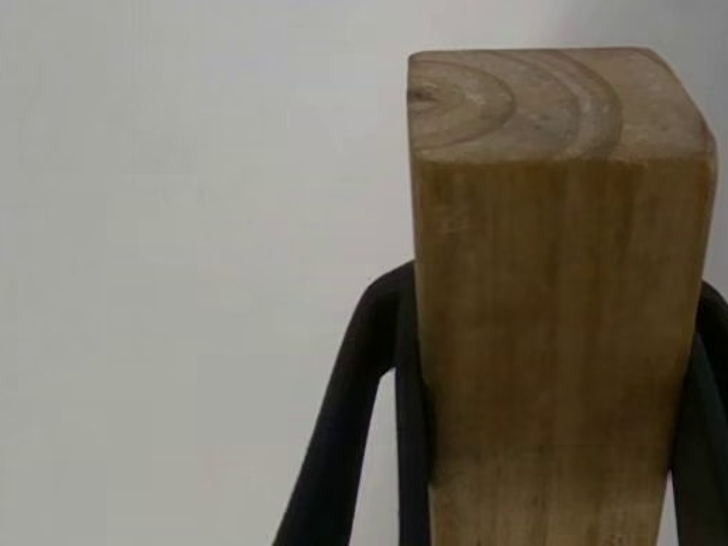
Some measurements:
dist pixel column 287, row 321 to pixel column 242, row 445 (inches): 1.5
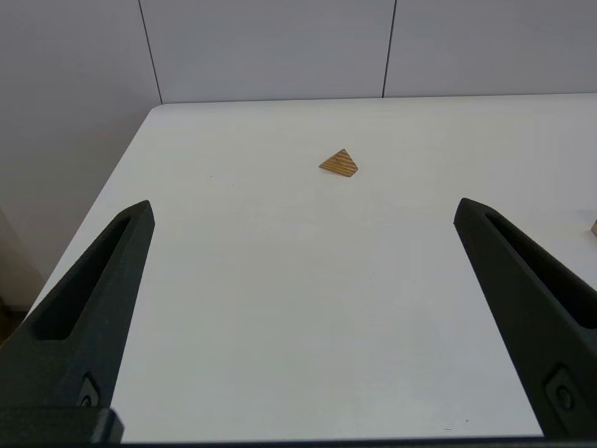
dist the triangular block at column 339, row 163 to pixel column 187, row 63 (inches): 13.4
